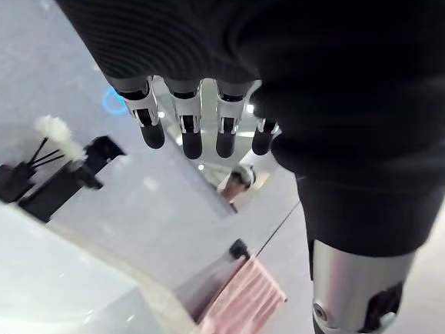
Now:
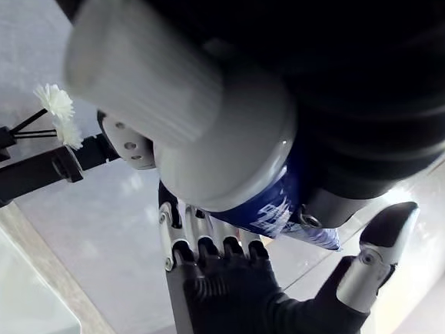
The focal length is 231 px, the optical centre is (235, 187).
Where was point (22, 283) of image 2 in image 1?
[90, 270]
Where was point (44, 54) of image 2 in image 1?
[19, 85]
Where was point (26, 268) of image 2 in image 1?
[89, 259]
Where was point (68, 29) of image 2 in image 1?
[30, 55]
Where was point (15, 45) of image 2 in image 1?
out of view
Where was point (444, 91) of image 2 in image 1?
on the gripper
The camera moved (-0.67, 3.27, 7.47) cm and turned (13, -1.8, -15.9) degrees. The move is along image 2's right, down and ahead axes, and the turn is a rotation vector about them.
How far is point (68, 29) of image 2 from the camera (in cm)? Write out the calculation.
In image 1: (30, 55)
Lens distortion: small
Corrected for the turn = (30, 55) rotated by (-13, 1.8, 15.9) degrees = (96, 78)
Shift in y = 78 - 29 = 49 px
Pixels from centre = 78 - 187 = -109 px
Depth = (focal length × move down - pixels from centre × move ahead) / shift = (231 × 3.27 - (-109) × 7.47) / 49 = (755.37 - (-814.23)) / 49 = 1569.6 / 49 = 32.0 cm
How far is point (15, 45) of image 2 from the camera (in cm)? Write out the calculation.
In image 1: out of view, so can't triangulate
Estimated depth ≈ 30.4 cm
